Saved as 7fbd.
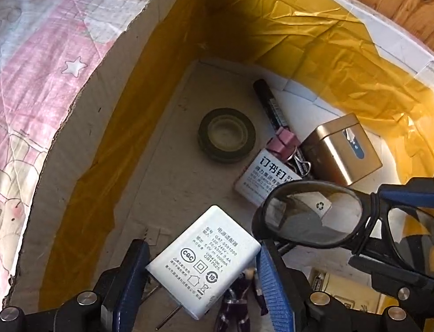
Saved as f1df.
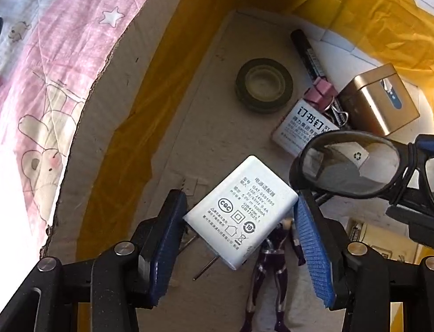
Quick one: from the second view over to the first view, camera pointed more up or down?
Up

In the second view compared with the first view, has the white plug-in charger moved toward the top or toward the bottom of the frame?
Toward the top

